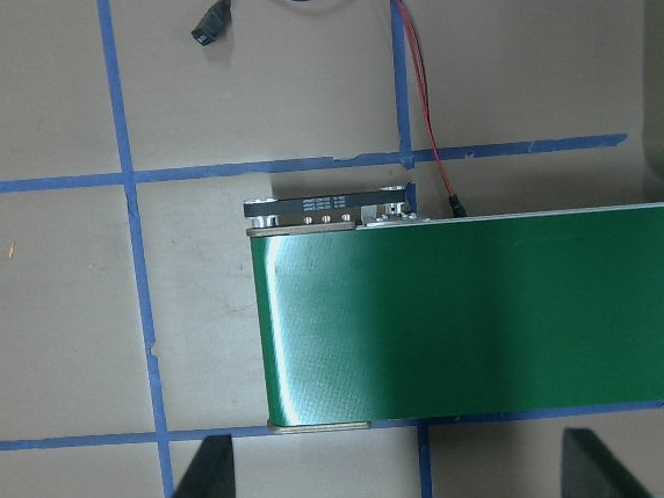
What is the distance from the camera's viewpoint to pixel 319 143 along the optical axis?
456 mm

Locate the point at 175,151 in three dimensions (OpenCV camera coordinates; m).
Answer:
(-0.132, -0.083, 0.463)

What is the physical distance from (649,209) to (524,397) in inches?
6.54

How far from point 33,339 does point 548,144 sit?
0.484 m

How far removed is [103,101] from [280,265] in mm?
213

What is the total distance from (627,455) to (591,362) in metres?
0.153

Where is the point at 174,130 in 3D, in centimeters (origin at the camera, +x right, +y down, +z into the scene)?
(-13.3, -10.0, 46.0)

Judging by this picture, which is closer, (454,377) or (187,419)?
(454,377)

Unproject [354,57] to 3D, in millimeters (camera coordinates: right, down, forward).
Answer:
(19, -158, 444)

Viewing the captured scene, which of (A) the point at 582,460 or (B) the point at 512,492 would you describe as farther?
(B) the point at 512,492

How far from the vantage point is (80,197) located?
1.550 feet

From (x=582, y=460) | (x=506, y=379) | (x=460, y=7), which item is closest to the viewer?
(x=582, y=460)

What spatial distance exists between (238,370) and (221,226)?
0.430 feet

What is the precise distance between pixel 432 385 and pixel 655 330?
0.564 feet

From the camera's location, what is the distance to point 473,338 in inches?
15.74

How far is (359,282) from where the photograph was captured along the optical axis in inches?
15.68

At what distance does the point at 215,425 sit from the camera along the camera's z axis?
0.498 m

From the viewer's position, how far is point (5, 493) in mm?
519

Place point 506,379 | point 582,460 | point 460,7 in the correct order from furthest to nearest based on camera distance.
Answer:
1. point 460,7
2. point 506,379
3. point 582,460

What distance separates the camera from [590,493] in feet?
0.410

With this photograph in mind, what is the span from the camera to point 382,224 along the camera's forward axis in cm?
39.3

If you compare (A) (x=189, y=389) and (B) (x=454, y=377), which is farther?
(A) (x=189, y=389)

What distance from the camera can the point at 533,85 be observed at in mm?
440
